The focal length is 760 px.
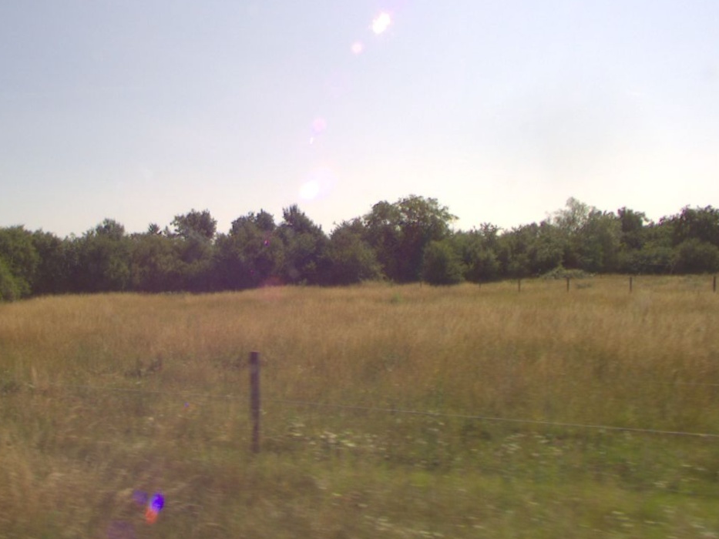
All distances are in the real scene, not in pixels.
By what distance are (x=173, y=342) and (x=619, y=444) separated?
1352 centimetres

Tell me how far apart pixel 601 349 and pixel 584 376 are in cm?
264

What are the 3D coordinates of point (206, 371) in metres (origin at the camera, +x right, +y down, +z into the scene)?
(-3.39, 2.19, 16.55)

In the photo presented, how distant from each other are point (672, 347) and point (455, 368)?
508 centimetres

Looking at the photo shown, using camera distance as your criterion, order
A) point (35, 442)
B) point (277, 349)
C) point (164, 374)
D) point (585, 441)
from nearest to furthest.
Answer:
point (35, 442) < point (585, 441) < point (164, 374) < point (277, 349)

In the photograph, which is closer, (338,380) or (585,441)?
(585,441)

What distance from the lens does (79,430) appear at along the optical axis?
10215 mm

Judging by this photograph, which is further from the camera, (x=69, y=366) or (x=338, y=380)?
(x=69, y=366)

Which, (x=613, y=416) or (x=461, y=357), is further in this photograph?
(x=461, y=357)

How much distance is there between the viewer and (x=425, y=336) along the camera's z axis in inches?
732

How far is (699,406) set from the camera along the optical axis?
40.0 ft

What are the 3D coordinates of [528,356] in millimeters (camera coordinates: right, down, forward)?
(3777, 1936, 18181)

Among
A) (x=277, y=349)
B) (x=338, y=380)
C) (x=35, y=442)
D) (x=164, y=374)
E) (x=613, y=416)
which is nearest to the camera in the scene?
(x=35, y=442)

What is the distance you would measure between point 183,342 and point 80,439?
1260cm

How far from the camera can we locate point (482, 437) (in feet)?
34.6

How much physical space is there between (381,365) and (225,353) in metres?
4.97

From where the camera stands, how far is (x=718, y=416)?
474 inches

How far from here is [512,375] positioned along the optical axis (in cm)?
1504

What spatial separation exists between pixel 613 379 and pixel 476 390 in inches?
138

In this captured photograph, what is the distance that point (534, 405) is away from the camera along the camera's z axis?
13108 millimetres

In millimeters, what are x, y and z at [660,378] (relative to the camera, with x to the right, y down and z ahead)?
(5067, 1812, 14012)

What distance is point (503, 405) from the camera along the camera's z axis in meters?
11.9

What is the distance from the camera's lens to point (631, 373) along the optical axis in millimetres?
13190
